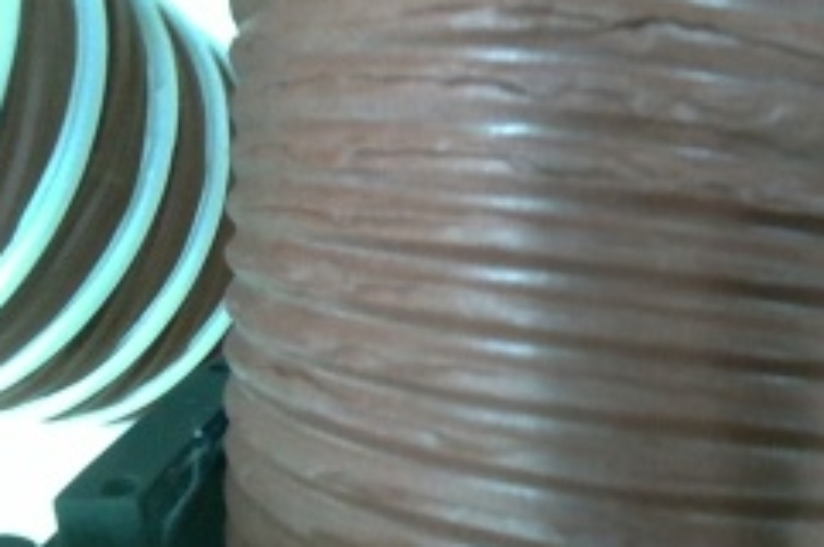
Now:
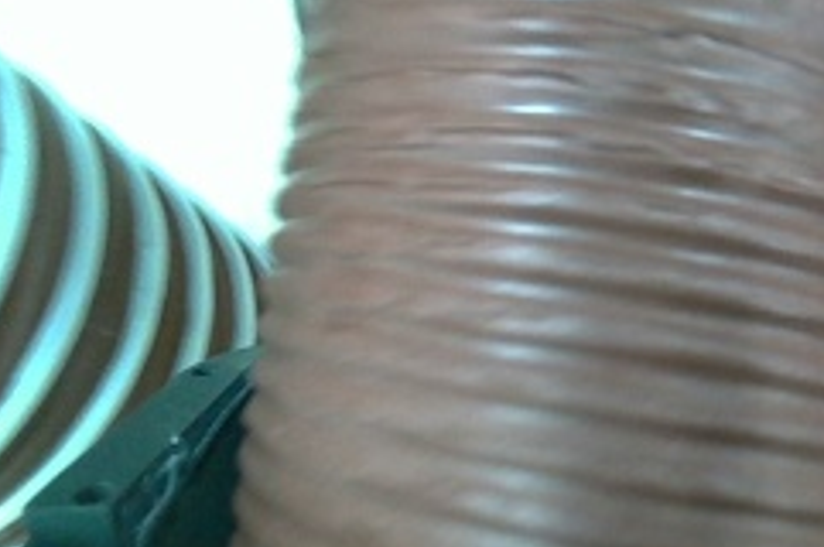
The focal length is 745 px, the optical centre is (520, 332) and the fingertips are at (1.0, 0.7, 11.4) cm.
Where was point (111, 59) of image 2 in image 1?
out of view
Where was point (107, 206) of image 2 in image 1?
[111, 37]
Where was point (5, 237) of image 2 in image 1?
out of view
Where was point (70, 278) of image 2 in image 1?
[72, 115]
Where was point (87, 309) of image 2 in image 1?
[94, 151]
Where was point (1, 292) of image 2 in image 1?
out of view
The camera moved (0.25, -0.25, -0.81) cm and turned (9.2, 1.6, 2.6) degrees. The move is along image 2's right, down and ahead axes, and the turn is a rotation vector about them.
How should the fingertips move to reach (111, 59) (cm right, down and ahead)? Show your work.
In image 1: out of view, so can't triangulate
Depth by eye ≈ 22.9 cm
Right of the camera ≈ -12.7 cm
Down from the camera ≈ -8.5 cm
Offset = (right, down, depth) - fingertips = (-12.7, -8.5, 22.9) - (1.0, 0.7, 11.4) = (-13.7, -9.2, 11.5) cm
Between the fingers? no
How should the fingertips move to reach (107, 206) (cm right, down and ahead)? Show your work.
In image 1: (111, 37)
Lens distortion: small, but the parallax is too slight for a reliable depth
Depth by eye ≈ 11.8 cm
Right of the camera = (x - centre x) · depth / focal length = (107 - 520) · 11.8 / 745 = -6.5 cm
Down from the camera = (y - centre y) · depth / focal length = (206 - 332) · 11.8 / 745 = -2.0 cm
Offset = (right, down, depth) - fingertips = (-6.5, -2.0, 11.8) - (1.0, 0.7, 11.4) = (-7.5, -2.7, 0.4) cm
Between the fingers? no
